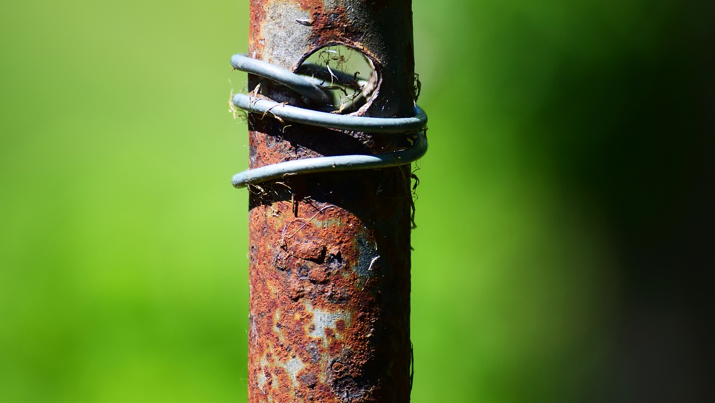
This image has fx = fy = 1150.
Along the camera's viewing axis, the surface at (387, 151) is 29.0 centimeters out.
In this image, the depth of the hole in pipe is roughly 32.7 centimeters.
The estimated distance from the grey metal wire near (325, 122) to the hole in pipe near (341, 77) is 5.1 centimeters.
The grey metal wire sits 27.8 centimeters from the camera.
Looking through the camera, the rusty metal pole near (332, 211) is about 28.5 centimeters away.
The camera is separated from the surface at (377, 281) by 29.1 centimeters.
